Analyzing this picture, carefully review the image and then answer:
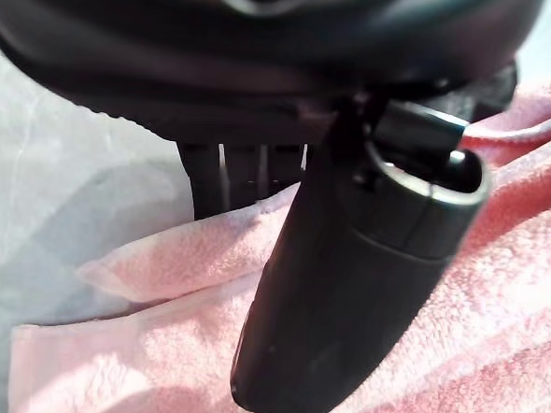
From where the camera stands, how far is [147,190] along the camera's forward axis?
0.493 feet

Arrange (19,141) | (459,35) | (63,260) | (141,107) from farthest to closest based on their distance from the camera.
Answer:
(63,260)
(19,141)
(141,107)
(459,35)

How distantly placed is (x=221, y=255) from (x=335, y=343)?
101 mm

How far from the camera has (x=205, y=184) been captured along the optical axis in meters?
0.143

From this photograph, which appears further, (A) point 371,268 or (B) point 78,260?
(B) point 78,260

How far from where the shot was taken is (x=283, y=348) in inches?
2.53

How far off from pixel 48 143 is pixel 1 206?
0.048 meters

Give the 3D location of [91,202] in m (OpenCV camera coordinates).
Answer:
(-0.098, -0.002, 0.152)

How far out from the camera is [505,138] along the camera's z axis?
12.7 cm

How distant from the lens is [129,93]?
0.190 feet

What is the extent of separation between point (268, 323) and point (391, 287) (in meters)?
0.030

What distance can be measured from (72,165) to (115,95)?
0.112 metres

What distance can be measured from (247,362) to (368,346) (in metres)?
0.036

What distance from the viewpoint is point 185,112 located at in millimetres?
63

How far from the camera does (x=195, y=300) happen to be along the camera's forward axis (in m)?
0.162

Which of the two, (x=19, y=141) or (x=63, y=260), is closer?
(x=19, y=141)

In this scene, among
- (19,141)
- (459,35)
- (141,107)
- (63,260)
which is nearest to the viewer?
(459,35)

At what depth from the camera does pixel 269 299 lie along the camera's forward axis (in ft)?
0.220

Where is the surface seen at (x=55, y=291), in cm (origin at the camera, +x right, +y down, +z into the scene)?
(-13.4, 5.2, 17.0)

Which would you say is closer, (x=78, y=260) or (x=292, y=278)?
(x=292, y=278)

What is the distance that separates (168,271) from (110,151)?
0.068 meters

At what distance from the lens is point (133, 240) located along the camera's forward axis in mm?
158

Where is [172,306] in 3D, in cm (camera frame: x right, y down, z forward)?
(-6.1, 6.0, 16.4)
